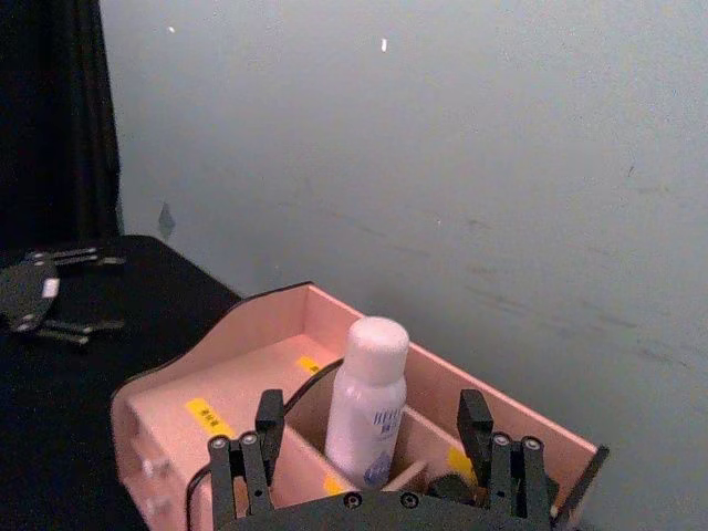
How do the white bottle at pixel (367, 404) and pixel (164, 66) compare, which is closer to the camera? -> The white bottle at pixel (367, 404)
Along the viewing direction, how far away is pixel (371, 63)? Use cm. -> 43.9 centimeters
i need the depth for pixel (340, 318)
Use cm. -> 40.3 centimeters
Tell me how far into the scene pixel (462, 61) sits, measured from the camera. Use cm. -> 37.3 centimeters
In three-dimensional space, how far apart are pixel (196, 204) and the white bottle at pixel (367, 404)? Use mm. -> 605 millimeters
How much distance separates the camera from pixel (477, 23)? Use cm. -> 35.8 centimeters
